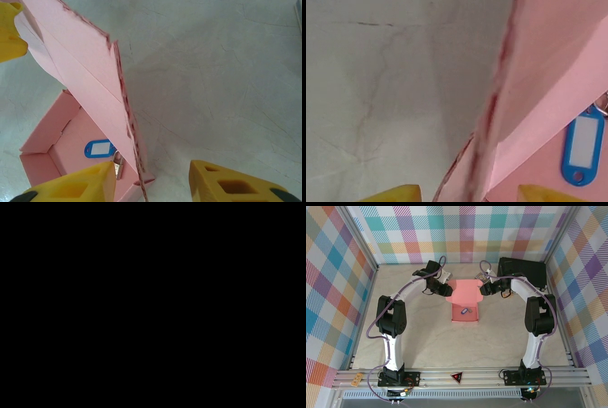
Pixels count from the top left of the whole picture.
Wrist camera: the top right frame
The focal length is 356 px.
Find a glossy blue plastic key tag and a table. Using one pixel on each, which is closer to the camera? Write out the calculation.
Glossy blue plastic key tag: at (582, 149), depth: about 21.4 cm
Table: at (318, 33), depth: about 17.3 cm
Comparison: 17.3 < 21.4
Closer to the camera: table
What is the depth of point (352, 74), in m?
0.178
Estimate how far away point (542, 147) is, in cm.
20.9
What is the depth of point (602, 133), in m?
0.215
